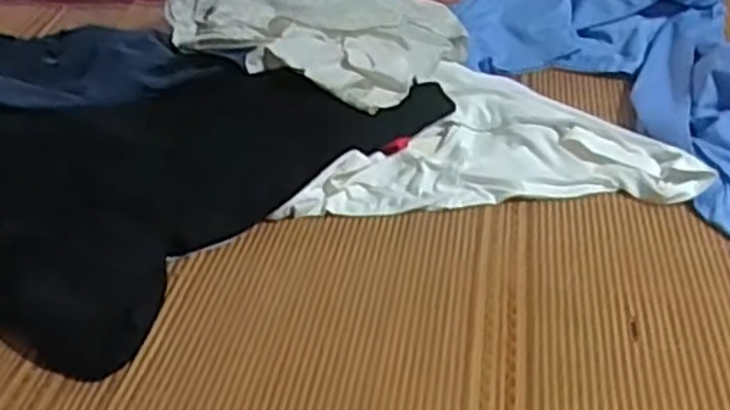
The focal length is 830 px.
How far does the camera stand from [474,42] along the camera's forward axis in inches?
41.45

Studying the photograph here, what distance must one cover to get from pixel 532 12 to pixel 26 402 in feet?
2.532

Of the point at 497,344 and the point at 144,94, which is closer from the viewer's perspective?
the point at 497,344

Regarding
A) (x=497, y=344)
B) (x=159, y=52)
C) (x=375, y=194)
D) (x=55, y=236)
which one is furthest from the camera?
(x=159, y=52)

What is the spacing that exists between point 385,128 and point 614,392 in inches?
15.17

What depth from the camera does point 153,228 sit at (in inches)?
29.98

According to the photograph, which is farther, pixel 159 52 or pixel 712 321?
pixel 159 52

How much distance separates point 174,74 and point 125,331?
0.369 metres

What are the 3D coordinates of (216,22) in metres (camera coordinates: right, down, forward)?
(-0.201, -0.248, 1.126)

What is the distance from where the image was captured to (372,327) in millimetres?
681

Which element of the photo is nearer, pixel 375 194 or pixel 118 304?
pixel 118 304

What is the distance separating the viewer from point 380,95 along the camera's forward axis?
0.872 metres

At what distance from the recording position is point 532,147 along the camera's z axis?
2.818 feet

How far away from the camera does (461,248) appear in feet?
2.482

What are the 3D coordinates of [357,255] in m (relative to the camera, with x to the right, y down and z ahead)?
(-0.007, 0.047, 0.768)

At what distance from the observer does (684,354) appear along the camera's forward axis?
634 millimetres

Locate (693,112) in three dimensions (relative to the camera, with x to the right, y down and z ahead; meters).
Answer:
(0.353, -0.099, 0.893)

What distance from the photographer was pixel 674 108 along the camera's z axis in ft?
2.958

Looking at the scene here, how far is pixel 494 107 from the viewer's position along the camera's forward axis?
932 mm

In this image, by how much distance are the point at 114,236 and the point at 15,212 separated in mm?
94

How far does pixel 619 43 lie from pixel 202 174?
0.564 m

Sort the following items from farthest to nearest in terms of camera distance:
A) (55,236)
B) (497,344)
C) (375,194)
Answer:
(375,194)
(55,236)
(497,344)

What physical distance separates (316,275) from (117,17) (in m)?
0.667
